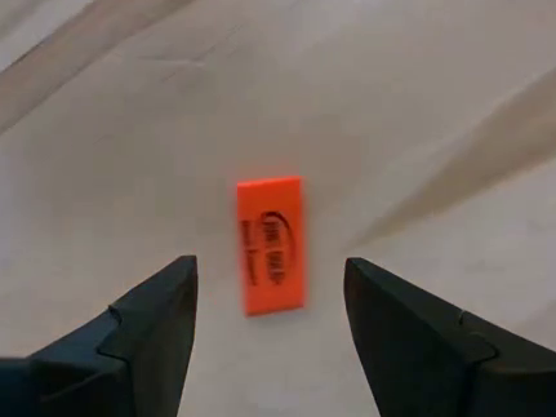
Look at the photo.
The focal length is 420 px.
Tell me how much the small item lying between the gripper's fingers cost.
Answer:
I can't tell what it cost from a photo.
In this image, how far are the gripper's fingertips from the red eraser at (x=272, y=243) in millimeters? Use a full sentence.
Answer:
Measured at the fingertips, my distance to the red eraser at (x=272, y=243) is 35 mm.
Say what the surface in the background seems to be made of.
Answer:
It looks like wood or a wood-effect material, with pale and tan streaks.
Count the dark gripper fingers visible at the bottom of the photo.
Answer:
There are two dark gripper fingers.
